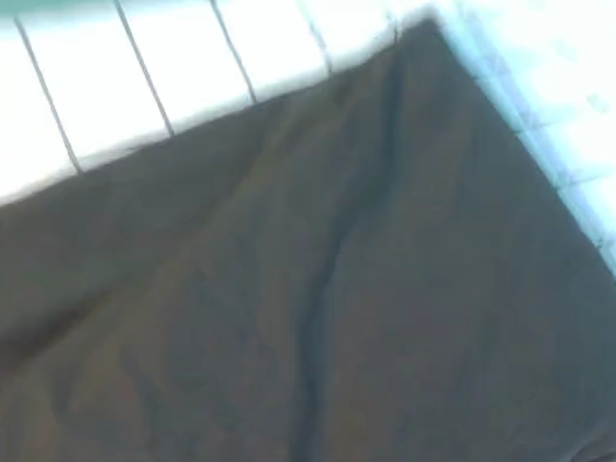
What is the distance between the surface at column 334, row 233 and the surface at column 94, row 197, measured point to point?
roughly 10.9 cm

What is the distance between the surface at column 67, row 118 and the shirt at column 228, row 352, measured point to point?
roughly 15.1 cm

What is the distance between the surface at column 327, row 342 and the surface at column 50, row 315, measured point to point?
roughly 11.1 cm

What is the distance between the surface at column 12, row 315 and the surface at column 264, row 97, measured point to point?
roughly 17.4 cm

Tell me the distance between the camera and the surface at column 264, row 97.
Roughly 53.9 cm from the viewpoint.

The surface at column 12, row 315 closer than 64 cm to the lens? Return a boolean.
true

